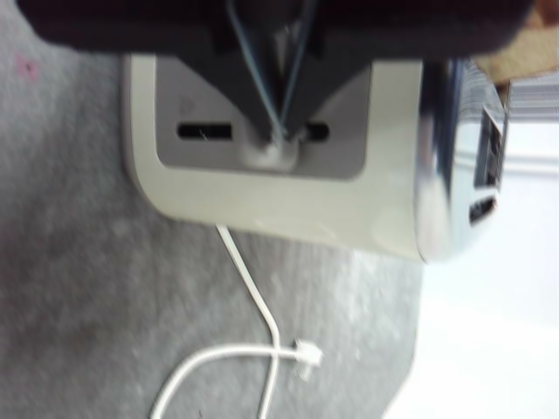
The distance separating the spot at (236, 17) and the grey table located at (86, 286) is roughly 204 mm.
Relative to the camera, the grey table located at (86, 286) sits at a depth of 230 mm.
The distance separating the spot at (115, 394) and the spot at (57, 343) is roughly 61 mm.
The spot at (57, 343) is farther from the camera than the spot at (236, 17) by 147 mm.
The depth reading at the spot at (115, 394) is 256 mm.
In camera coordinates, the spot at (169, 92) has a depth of 196 mm.
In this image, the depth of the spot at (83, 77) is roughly 215 mm.
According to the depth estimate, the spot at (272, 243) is 397 mm from the camera.
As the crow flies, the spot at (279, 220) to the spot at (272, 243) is 215 mm.
